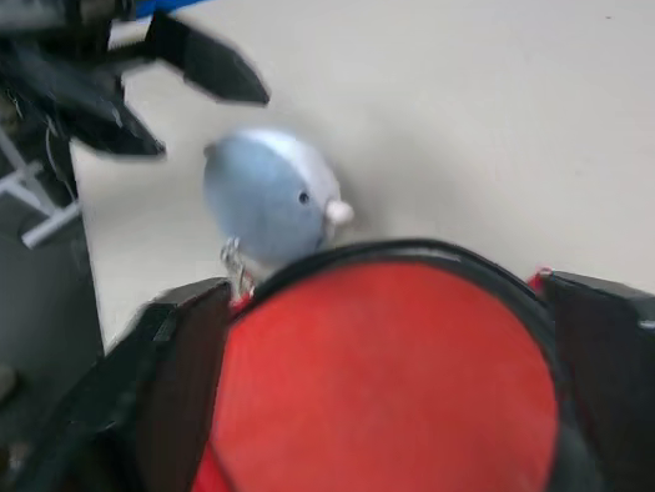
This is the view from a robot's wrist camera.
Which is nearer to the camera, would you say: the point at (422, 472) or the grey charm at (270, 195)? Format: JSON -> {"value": "point at (422, 472)"}
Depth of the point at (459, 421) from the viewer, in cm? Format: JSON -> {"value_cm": 18.8}
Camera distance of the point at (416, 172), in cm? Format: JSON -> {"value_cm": 32.3}
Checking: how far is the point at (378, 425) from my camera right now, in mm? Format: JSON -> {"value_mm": 191}
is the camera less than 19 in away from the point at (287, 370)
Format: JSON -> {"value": true}
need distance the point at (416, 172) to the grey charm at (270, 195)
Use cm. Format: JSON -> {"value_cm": 11.7}
